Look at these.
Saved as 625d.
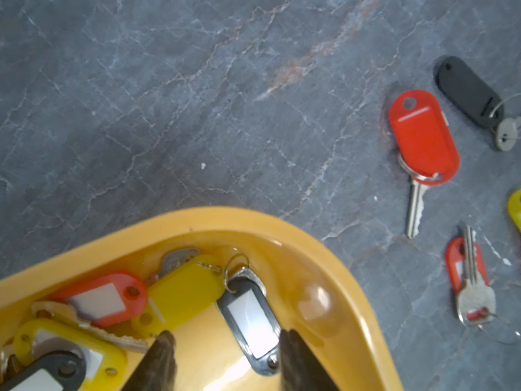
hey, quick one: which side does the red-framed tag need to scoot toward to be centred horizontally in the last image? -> left
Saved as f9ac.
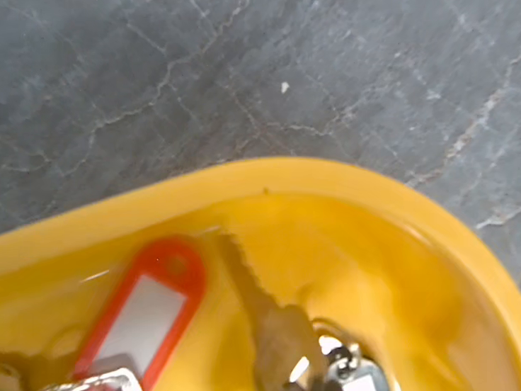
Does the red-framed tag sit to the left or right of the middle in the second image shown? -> left
